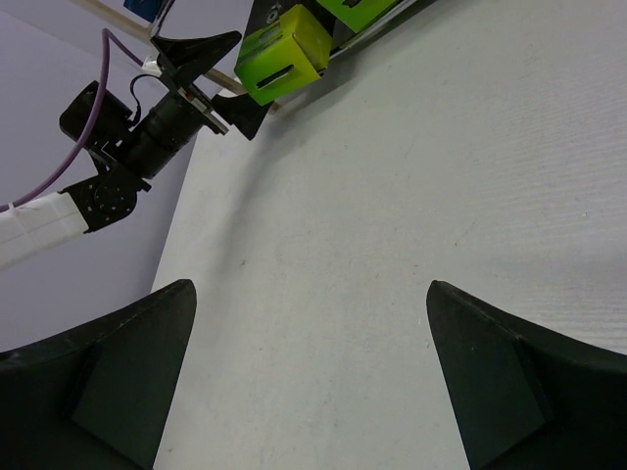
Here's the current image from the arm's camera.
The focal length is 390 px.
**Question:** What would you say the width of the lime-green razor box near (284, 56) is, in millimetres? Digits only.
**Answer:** 77

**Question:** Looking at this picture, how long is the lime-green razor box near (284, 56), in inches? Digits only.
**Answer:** 4.4

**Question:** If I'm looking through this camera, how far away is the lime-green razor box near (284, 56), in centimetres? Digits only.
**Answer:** 40.7

